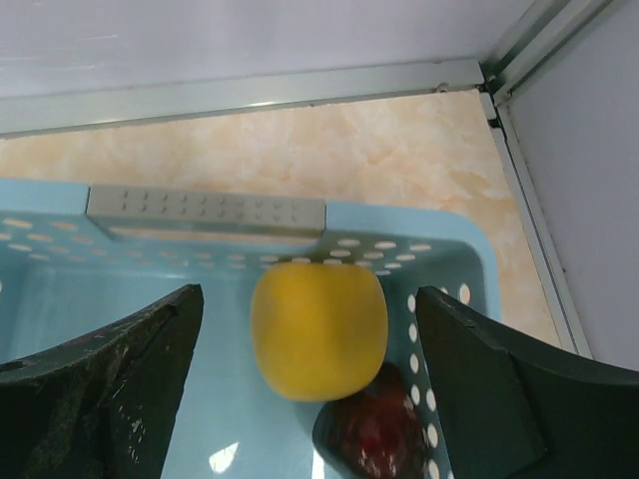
**Question:** How far away does the surface at (533, 357) sit from the point where this was shot? Measure in centimetres. Digits only.
**Answer:** 8.4

**Question:** How far away does the surface at (598, 178) sit from the point where this was shot? Measure in centimetres. Digits only.
**Answer:** 25.0

**Question:** How far away does the surface at (203, 387) sit from the point where this was shot? Measure in centimetres. Digits only.
**Answer:** 19.3

**Question:** How far away does the surface at (314, 183) sit from the point where this was shot? Measure in centimetres. Digits only.
**Answer:** 23.2

**Question:** How far away does the surface at (331, 315) sit from the point where this was shot? Measure in centimetres. Digits only.
**Answer:** 15.5

**Question:** How far away does the surface at (267, 429) sit from the point where this was shot? Measure in centimetres. Digits only.
**Answer:** 19.4

**Question:** How far does the surface at (321, 32) lie from the point of view of this shot? Measure in centimetres. Digits only.
**Answer:** 23.7

